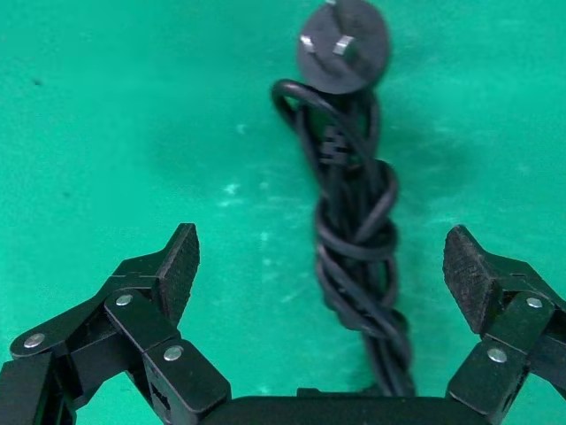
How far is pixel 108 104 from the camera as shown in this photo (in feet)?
0.652

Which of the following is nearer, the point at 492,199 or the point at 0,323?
the point at 492,199

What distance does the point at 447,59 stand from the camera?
0.573 feet

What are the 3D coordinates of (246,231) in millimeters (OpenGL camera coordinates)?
(-19, -10, -205)

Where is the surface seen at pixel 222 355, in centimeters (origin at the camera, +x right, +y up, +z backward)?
(-3.5, -8.3, -22.5)

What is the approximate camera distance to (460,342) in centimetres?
20.6

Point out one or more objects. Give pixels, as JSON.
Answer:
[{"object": "power cord", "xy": [357, 232]}]

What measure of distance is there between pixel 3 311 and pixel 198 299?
4.76 inches

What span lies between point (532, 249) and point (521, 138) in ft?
0.186

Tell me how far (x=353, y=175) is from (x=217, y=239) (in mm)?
83

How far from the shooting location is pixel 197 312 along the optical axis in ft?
0.722

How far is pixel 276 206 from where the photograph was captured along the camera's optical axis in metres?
0.200

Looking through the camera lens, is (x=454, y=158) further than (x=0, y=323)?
No

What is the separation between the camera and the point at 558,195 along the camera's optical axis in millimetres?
183

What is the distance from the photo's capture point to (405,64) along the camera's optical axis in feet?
0.582

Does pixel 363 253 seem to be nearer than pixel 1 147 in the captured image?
Yes

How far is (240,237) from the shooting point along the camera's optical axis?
0.677 ft

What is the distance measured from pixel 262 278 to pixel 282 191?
1.95 inches
